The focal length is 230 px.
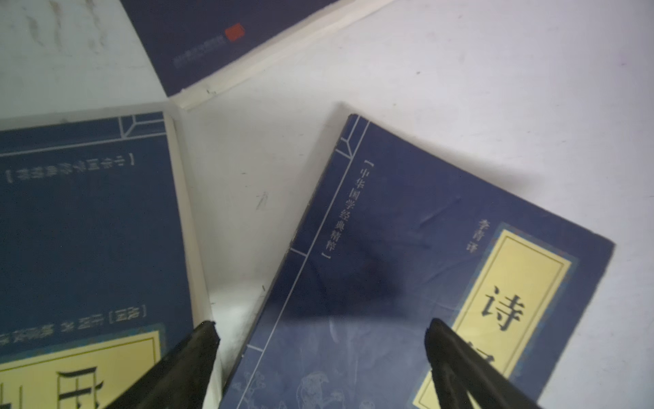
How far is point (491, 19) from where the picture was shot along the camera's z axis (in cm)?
12.2

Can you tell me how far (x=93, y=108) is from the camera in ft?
0.348

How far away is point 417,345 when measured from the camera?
0.116 meters

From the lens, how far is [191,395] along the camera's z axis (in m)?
0.081

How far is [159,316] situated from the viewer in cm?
10.0

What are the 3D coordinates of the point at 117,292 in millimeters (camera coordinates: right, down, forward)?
(-90, 37, 99)

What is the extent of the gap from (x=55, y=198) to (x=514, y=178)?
9.00 inches

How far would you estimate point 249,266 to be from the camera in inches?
4.80

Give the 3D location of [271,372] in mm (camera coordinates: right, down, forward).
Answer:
(-27, 83, 118)

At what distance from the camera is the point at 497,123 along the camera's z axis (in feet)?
0.421

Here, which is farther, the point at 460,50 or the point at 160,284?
the point at 460,50

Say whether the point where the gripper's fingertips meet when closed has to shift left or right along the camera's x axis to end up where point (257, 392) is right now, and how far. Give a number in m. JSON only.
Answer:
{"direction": "left", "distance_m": 0.035}

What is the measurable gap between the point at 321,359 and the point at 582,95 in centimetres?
20.3

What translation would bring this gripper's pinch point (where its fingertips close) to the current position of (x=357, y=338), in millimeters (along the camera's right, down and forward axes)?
(17, 16, 23)

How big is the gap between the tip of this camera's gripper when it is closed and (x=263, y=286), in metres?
0.044

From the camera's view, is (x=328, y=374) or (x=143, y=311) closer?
(x=143, y=311)

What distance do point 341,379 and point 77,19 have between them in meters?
0.203

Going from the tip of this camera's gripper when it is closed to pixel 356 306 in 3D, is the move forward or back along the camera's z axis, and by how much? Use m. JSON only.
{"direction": "forward", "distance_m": 0.022}

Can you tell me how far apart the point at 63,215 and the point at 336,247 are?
0.120m

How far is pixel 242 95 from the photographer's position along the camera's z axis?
0.112m

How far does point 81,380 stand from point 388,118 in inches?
6.95

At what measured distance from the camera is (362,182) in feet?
0.372

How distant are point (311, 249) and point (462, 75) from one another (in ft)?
0.388

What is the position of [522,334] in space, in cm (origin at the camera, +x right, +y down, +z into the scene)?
(9.3, 5.9, 10.7)
